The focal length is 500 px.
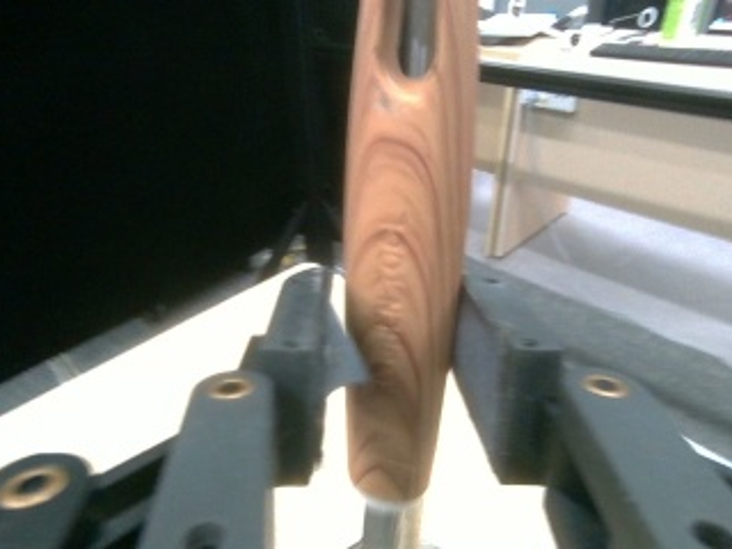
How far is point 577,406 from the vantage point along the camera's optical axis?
65 millimetres

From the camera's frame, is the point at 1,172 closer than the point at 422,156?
No

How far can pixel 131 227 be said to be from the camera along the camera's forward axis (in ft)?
4.344

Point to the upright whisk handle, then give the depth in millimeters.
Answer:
(403,264), 91 millimeters

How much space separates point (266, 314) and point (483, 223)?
1559 millimetres

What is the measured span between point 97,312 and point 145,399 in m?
0.994

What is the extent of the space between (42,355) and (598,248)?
1.954 m

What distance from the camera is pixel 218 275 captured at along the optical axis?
5.265 feet

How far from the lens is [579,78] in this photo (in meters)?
1.061

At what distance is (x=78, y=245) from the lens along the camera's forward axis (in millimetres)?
1239

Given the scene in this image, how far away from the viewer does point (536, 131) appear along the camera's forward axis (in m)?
1.708

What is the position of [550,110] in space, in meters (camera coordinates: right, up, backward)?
(0.597, 0.533, -1.640)

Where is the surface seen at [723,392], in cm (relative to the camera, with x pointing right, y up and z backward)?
(98.6, -32.5, -140.6)

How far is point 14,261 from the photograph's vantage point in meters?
1.147

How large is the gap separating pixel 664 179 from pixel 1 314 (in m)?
1.825

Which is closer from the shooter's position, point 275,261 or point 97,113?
point 97,113

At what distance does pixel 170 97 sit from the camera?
4.129ft

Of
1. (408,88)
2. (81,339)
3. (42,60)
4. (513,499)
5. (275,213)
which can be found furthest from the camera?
(275,213)
